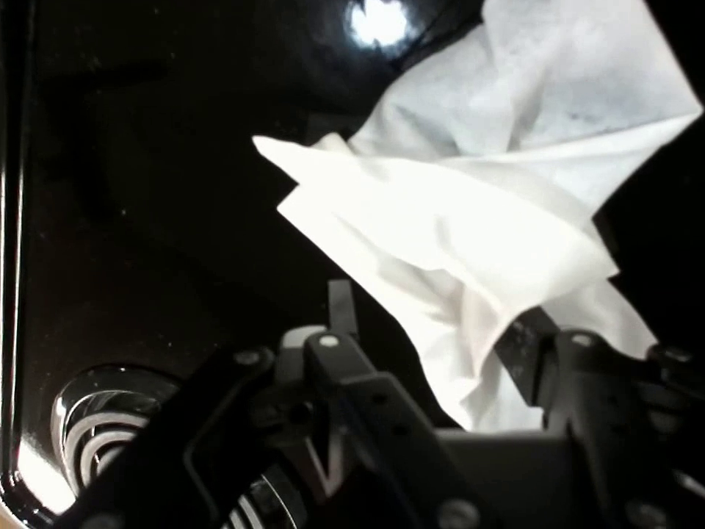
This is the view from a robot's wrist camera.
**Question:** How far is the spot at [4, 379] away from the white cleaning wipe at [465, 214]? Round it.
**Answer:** 32 centimeters

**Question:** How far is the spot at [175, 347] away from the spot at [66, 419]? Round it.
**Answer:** 12 centimeters

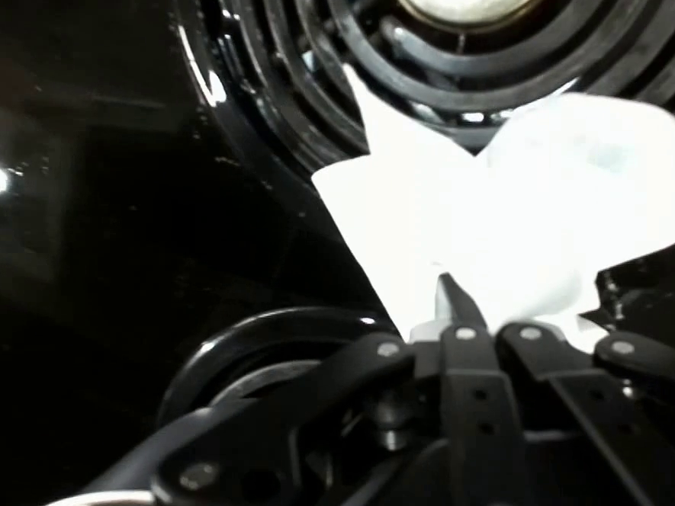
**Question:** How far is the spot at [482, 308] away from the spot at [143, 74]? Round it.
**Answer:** 18 centimeters

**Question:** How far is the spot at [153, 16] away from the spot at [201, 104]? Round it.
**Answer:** 4 centimeters

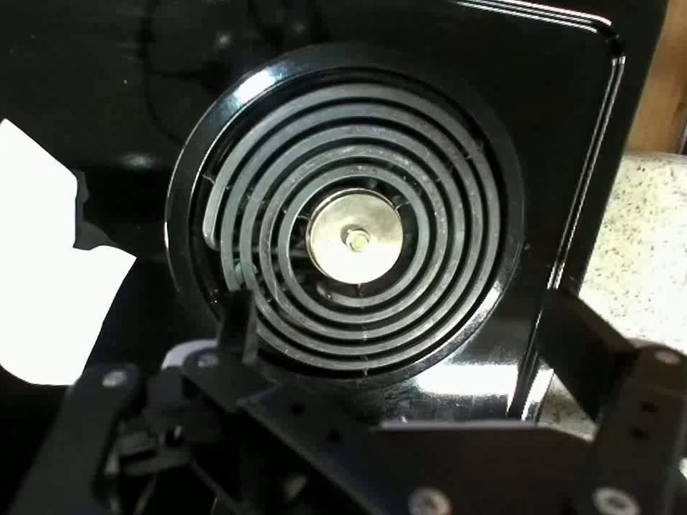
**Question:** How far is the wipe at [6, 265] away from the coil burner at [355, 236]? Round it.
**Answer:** 22 centimeters

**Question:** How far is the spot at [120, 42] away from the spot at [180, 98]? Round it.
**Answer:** 4 centimeters

